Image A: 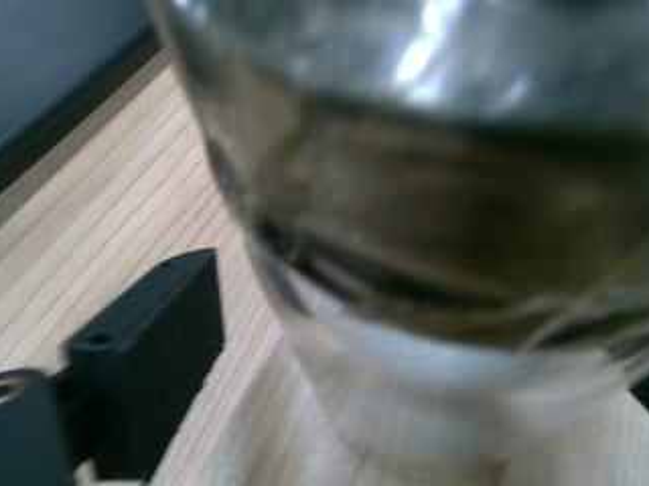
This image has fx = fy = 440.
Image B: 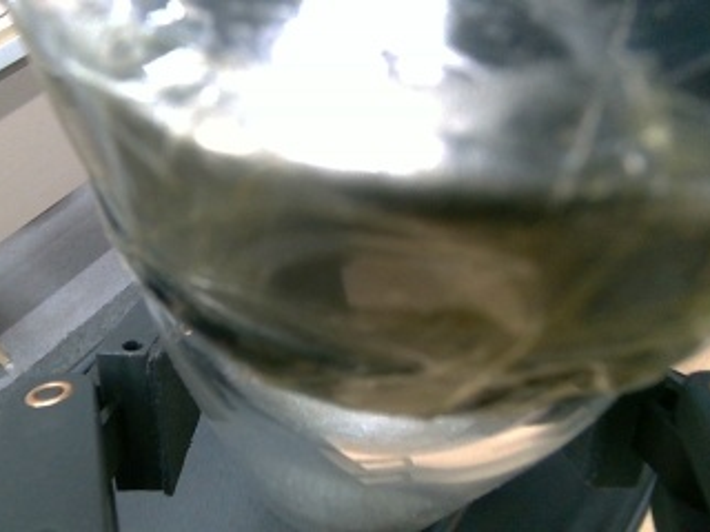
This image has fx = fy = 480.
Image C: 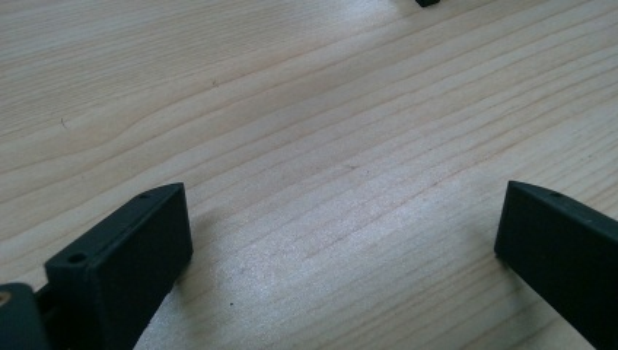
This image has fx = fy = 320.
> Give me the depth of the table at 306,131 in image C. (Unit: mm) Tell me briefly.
148 millimetres, roughly.
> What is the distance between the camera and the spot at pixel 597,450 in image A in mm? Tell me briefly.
83 millimetres.
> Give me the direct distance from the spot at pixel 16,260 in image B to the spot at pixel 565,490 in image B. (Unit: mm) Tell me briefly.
About 2247 millimetres, straight-line.
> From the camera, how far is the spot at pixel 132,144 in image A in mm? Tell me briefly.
143 millimetres, roughly.
